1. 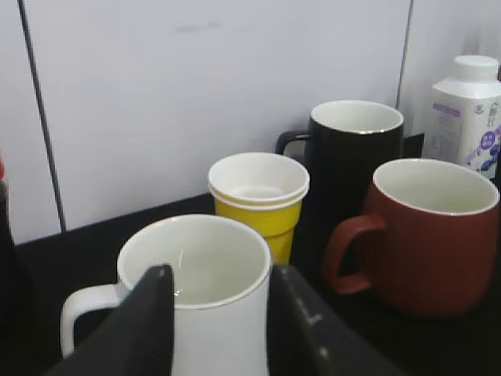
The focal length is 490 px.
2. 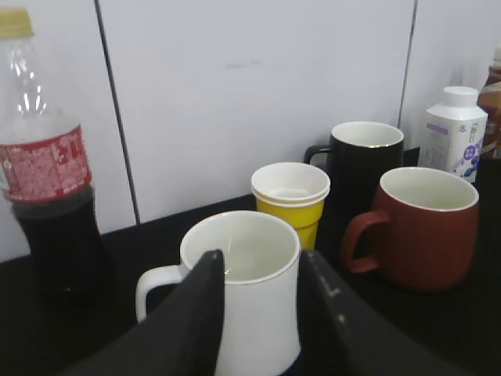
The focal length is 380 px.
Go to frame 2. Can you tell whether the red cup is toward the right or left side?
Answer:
right
